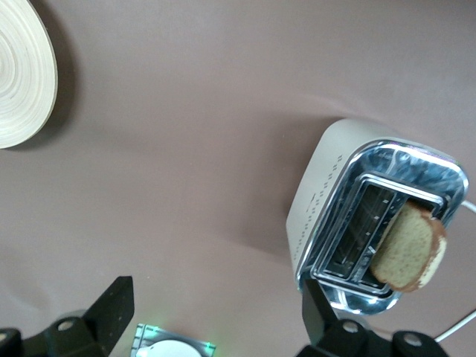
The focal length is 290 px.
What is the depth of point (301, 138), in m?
0.505
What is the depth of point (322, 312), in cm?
11.5
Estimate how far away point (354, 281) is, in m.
0.394
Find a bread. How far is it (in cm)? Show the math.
Location: (407, 258)
Edge pixels: (391, 286), (430, 214)
Span in pixels = √((430 - 391)² + (286 - 214)²) = 82 px
Actual span ≈ 10.2 cm
Distance = focal length · actual span / span in pixels = 290 · 10.2 / 82 = 36.1 cm
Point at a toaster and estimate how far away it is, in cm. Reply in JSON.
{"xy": [364, 171], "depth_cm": 33.5}
